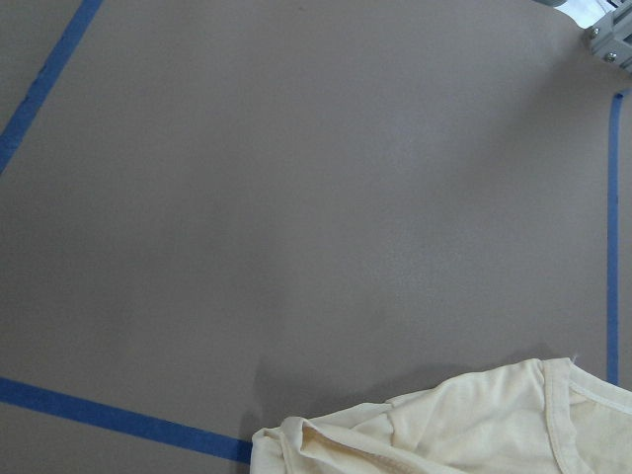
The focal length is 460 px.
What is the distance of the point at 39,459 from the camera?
20.4 cm

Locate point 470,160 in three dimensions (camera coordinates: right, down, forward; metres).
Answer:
(0.111, -0.057, 0.332)

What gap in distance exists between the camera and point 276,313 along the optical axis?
0.256 metres

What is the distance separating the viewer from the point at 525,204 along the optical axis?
1.099 feet

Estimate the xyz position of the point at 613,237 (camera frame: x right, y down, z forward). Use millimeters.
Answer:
(228, -2, 352)

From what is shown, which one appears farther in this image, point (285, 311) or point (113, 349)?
point (285, 311)

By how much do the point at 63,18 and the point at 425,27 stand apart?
25.3 centimetres

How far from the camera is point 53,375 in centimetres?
21.6

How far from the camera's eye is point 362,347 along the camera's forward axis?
0.869 ft

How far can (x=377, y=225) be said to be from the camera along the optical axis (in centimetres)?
29.3

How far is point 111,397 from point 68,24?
0.708 ft

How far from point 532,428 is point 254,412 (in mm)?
171

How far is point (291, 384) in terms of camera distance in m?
0.247

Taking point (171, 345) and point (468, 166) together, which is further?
point (468, 166)

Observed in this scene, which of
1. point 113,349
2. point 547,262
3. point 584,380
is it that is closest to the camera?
point 113,349

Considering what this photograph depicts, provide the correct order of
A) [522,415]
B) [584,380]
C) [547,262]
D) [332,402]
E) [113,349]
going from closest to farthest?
[113,349]
[332,402]
[522,415]
[584,380]
[547,262]

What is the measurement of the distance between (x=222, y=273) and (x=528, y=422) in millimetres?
205

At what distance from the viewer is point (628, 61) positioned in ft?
1.329

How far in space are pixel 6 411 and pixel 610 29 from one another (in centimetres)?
50.4

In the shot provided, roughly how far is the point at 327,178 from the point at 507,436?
190mm

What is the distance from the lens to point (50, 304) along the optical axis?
224mm

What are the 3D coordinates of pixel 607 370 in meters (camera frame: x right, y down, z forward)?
(0.198, 0.089, 0.312)

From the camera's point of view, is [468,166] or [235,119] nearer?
[235,119]
